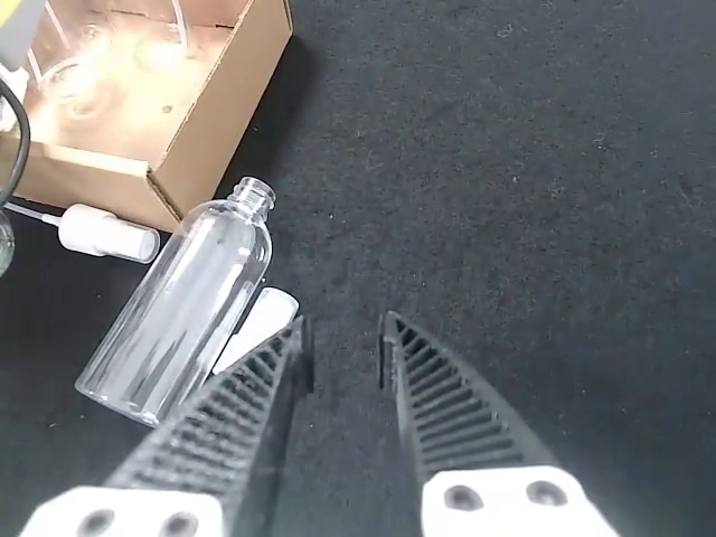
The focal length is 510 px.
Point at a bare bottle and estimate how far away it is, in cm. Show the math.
Location: (180, 308)
Edge pixels: (119, 412), (267, 185)
Size in the image = sqrt((267 - 119)**2 + (412 - 185)**2) = 271 px
Physical size ~ 10.1 cm
Depth = focal length * physical size / size in the image = 510 * 10.1 / 271 = 19.0 cm
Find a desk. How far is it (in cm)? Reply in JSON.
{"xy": [537, 168], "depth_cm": 23.3}
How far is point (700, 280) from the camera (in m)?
0.203
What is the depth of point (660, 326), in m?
0.196
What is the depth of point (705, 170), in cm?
22.4
